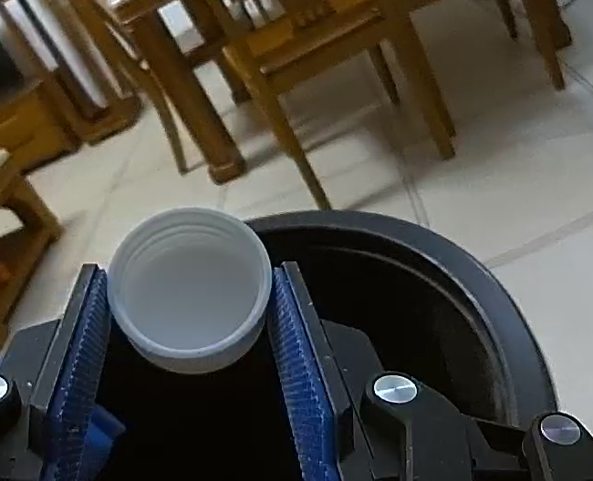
Question: From where the camera is, is the surface at (x=487, y=362) the more distant one compared to the surface at (x=281, y=42)? Return a boolean.
Answer: False

Question: how far away is the surface at (x=281, y=42) from the surface at (x=135, y=285)
Answer in metres. A rough figure will do. Digits only.
Answer: 1.3

Question: Going by depth from the camera, is the surface at (x=86, y=85) the nearer one relative to the surface at (x=135, y=285)? Return a boolean.
Answer: False

Question: For the log: distance between the surface at (x=147, y=332) and the surface at (x=149, y=183), in metres? A rough figure will do. Digits only.
Answer: 2.3

Question: Can you tell how far the surface at (x=52, y=244) is from the camera, in metres? A rough figure will do. Digits only.
Answer: 2.3

Question: Tell me how far into the scene the surface at (x=149, y=183) sits, measured from the camera. Answer in metres. A rough figure will do. Digits only.
Answer: 2.3

